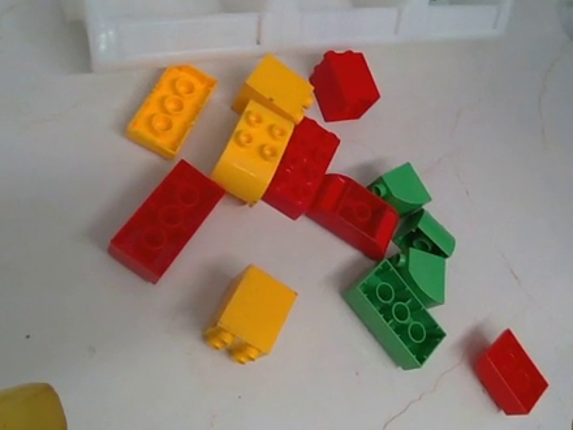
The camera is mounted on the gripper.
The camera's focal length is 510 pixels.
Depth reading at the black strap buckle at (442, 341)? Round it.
I'd need a view that shows the black strap buckle, and this one doesn't.
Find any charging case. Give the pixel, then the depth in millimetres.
I can't tell, because I don't see any charging case.
